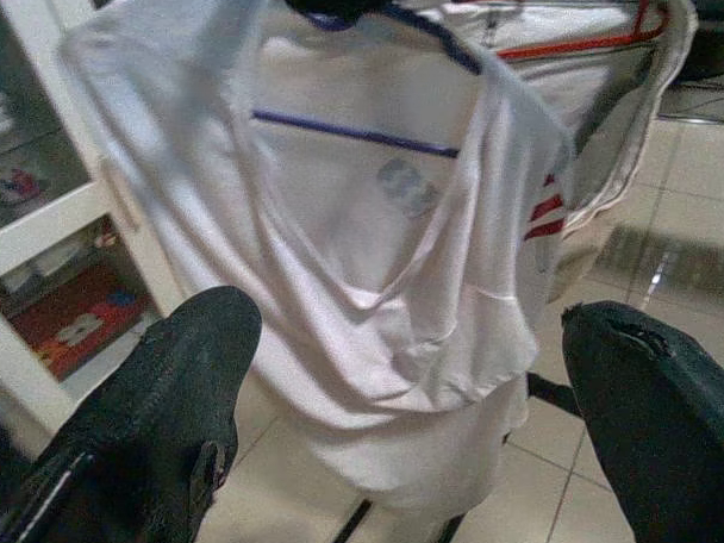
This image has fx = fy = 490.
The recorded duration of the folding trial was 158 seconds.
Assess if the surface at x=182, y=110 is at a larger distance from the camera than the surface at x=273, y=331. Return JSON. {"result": false}
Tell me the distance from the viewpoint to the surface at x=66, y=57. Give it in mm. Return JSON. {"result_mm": 338}
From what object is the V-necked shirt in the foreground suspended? A clothes hanger
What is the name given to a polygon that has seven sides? Heptagon
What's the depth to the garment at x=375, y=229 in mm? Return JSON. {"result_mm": 390}
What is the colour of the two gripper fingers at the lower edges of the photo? Black
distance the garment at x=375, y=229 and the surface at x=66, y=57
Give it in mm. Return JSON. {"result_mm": 252}
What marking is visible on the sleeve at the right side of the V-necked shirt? Red stripes
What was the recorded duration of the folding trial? 158 seconds
